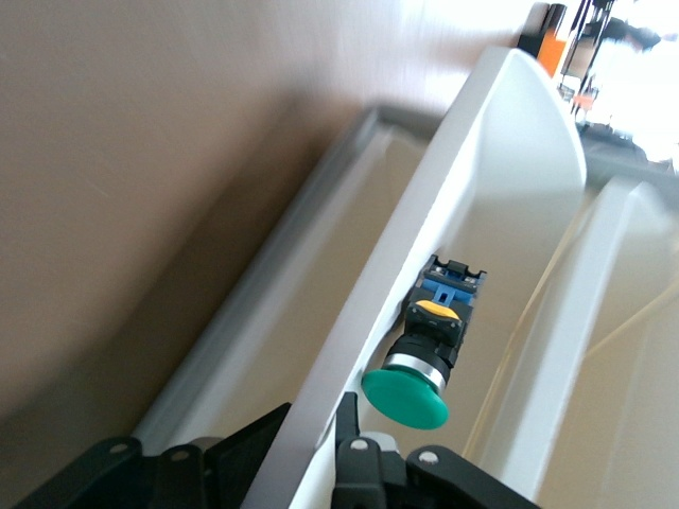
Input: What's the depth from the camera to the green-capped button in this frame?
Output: As far as I can tell, the green-capped button is 16.3 cm from the camera.
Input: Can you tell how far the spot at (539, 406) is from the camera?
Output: The spot at (539, 406) lies at roughly 16.2 cm from the camera.
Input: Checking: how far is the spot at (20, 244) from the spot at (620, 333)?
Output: A string stretched from the spot at (20, 244) to the spot at (620, 333) would measure 30.5 cm.
